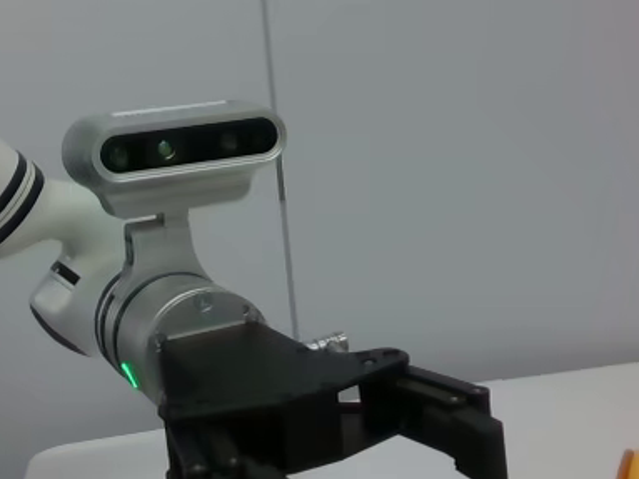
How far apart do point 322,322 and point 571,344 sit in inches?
9.00

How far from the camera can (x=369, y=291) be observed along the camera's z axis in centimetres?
89.7

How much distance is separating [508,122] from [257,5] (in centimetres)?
24.1

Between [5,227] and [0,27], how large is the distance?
1.093ft

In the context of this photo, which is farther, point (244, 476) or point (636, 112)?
point (636, 112)

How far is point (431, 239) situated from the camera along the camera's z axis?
35.31 inches

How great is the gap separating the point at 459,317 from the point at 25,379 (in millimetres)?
380

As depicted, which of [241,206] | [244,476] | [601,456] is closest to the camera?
[244,476]

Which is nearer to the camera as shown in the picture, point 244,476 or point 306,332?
point 244,476

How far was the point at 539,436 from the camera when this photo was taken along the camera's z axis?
0.773 meters

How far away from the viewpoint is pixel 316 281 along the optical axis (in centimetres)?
88.7

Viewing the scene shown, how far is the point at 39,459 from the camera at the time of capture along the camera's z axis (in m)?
0.808

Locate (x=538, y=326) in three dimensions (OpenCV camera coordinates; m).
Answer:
(0.196, 0.078, 0.927)

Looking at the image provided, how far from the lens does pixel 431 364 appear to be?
0.918 metres

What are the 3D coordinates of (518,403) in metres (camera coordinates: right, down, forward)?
(0.162, 0.133, 0.847)

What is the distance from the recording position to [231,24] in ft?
2.728

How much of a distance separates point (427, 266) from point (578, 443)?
0.213m

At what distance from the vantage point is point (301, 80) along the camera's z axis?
2.793ft

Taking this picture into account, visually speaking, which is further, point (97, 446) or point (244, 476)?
point (97, 446)

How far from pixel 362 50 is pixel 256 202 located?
15.9 cm

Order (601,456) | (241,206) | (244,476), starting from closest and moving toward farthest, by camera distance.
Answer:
(244,476) < (601,456) < (241,206)

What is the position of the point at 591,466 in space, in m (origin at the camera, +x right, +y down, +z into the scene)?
(0.185, 0.155, 0.715)

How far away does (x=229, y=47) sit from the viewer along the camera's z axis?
83.5 centimetres
